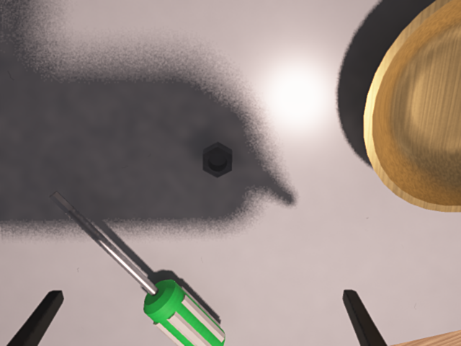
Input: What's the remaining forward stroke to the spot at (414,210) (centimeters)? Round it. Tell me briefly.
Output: 5 cm along the approach axis.
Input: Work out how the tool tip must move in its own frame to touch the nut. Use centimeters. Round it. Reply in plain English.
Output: 0 cm to the right, 3 cm up and 5 cm forward in the gripper frame.
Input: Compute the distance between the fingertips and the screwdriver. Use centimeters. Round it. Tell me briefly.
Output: About 6 cm.
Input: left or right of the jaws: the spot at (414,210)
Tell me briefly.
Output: Easy: right.
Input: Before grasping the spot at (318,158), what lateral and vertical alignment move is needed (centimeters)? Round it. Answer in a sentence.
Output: Shift it 5 cm to the right and 3 cm up.
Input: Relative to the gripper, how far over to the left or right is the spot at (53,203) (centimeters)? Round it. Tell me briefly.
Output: 8 cm to the left.
